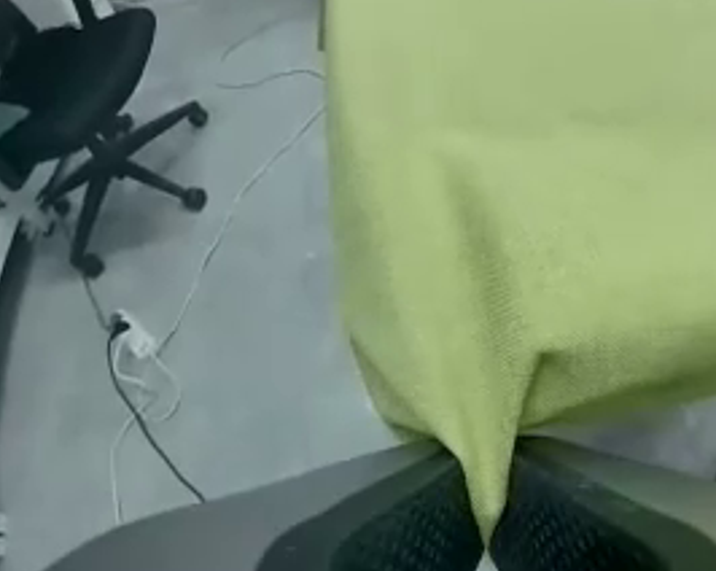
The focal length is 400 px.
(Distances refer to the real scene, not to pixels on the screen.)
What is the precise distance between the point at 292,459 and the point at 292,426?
0.348 feet

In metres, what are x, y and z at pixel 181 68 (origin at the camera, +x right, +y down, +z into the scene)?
(-1.198, -1.331, 2.501)

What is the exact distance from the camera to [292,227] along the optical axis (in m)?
1.771

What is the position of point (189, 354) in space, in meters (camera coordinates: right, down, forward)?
(-0.646, 0.264, 1.632)

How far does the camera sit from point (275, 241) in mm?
1762

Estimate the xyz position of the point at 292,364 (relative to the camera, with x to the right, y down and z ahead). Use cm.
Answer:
(-23.7, 28.1, 152.2)

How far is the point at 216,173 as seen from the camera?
200.9 centimetres

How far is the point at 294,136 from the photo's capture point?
200.3 cm

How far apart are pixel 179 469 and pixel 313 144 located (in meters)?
1.454

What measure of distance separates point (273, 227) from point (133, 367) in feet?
2.577

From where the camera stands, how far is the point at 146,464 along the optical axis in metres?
1.478

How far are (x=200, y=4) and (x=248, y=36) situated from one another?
33.73 inches

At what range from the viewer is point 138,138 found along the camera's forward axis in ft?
6.365

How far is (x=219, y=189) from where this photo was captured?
195.5 centimetres

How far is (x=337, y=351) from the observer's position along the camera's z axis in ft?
4.925

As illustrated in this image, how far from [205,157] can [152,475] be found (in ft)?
4.689

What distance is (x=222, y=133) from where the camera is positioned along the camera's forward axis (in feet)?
6.987
